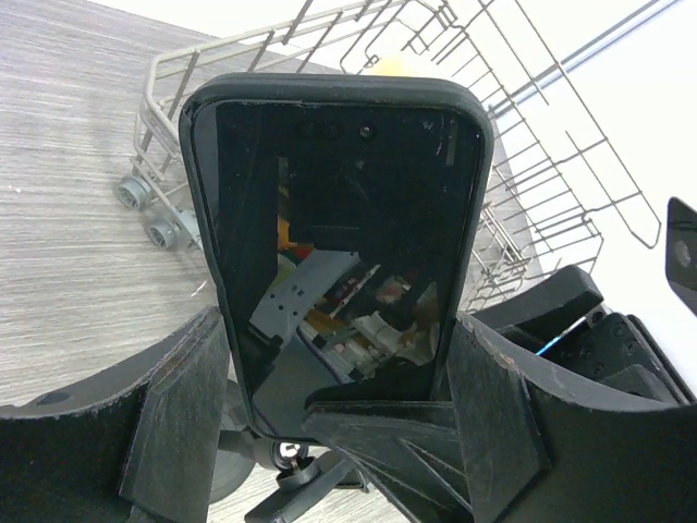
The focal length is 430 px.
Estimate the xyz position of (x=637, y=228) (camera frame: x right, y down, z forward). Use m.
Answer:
(0.511, -0.063, 0.750)

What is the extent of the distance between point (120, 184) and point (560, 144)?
0.80 metres

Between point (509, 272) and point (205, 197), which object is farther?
point (509, 272)

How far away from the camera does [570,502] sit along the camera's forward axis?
69mm

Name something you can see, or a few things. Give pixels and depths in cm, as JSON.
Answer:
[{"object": "phone", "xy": [337, 217], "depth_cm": 11.4}]

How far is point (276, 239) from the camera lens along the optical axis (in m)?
0.12

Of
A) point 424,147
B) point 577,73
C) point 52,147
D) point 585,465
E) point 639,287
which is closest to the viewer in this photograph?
point 585,465

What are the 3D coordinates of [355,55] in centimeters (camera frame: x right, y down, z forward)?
(1.0, -33.0, 67.2)

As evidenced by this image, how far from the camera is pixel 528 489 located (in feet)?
0.27

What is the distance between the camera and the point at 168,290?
1.366ft

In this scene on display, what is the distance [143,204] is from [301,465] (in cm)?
29.1

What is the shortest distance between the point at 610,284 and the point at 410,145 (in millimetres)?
834

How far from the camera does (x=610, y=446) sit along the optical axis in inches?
2.24

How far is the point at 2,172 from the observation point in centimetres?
36.4

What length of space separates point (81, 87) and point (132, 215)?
14.0 cm

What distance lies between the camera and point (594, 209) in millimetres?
775

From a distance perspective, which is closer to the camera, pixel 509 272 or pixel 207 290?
pixel 207 290

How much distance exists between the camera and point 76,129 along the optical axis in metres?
0.41
